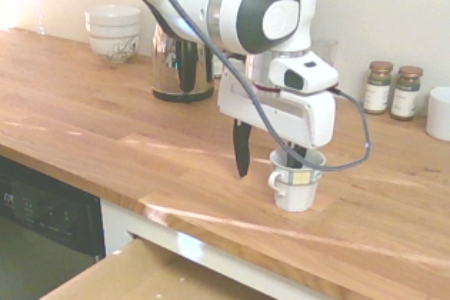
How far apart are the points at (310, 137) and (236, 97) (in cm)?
14.7
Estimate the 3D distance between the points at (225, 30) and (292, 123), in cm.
17.9
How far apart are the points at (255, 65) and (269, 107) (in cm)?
7.0
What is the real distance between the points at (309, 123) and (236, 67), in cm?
15.3
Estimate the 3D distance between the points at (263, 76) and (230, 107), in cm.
11.2
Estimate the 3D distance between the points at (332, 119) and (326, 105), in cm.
2.5
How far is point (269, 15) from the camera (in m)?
0.648
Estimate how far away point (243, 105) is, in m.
0.840
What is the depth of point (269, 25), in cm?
65.5
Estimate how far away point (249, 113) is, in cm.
83.6
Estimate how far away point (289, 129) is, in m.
0.786
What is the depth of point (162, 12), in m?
0.707
